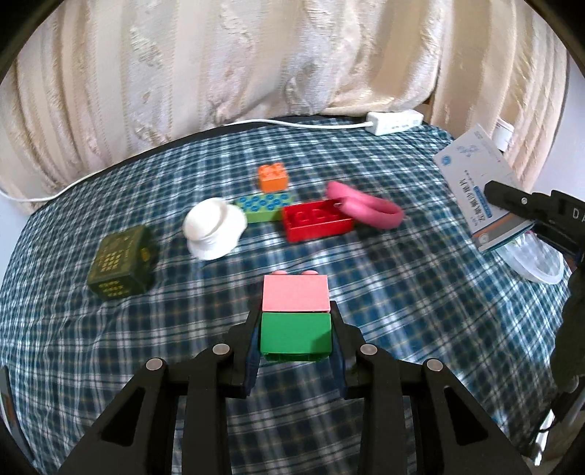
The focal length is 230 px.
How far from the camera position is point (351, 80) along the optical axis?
0.390 m

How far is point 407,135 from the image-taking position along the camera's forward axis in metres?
0.403

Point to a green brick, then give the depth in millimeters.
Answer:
(295, 334), 96 millimeters

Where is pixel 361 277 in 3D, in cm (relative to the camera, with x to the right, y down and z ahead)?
(6.0, 2.6, 19.1)

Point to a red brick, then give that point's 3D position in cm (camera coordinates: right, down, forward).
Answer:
[316, 220], at (2.2, -2.5, 21.1)

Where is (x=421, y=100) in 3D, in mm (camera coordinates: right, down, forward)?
(283, -324, 359)

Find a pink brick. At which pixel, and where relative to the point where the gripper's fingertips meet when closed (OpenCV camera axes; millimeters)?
[295,297], offset (1, -11, -25)

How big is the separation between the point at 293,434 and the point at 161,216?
269 millimetres

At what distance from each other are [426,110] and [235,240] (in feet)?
2.085

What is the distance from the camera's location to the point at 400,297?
0.580ft

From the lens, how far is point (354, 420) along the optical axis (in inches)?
4.57

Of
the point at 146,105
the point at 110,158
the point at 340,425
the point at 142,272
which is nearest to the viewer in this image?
the point at 340,425

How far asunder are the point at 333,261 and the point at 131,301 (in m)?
0.194

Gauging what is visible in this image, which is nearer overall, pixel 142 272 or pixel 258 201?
pixel 142 272

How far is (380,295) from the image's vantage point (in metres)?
0.179

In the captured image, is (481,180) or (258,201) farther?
(258,201)

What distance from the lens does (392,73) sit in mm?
328

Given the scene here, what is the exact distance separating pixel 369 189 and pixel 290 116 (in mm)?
274

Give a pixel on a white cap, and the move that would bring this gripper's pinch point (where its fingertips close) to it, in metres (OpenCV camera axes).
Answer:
(213,228), offset (-0.073, -0.052, 0.068)

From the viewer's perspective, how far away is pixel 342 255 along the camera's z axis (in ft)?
0.677

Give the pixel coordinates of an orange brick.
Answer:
[272,177]

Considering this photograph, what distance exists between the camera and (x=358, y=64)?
0.362 m

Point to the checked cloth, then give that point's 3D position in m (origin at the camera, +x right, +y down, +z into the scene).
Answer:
(384,292), at (0.079, 0.039, 0.181)
